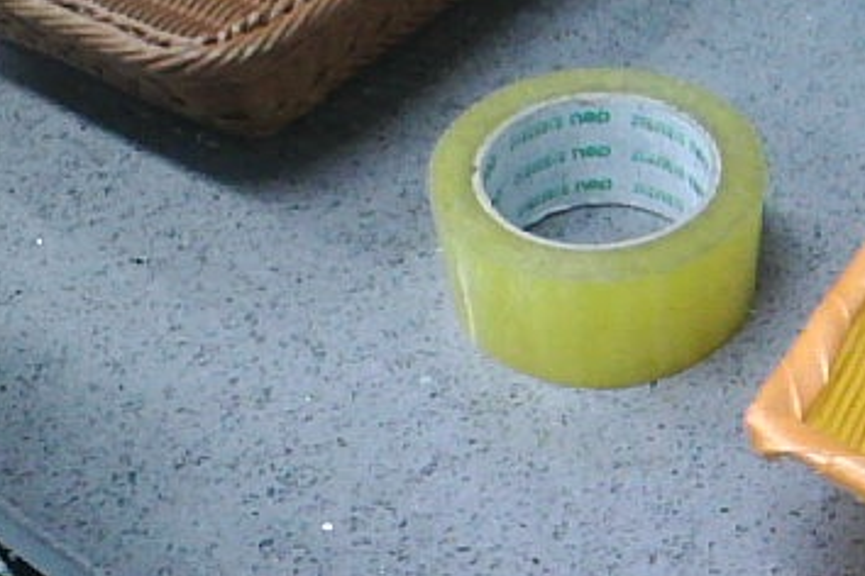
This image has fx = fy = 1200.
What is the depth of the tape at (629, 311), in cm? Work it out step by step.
Physical span ≈ 10.2 cm
Edges: (438, 228), (761, 228)
Span in pixels = 761 - 438 = 323 px
Distance = focal length × physical span / span in pixels = 1200 × 10.2 / 323 = 37.9 cm
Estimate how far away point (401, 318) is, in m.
0.420
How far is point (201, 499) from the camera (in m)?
0.371
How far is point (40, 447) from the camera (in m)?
0.386
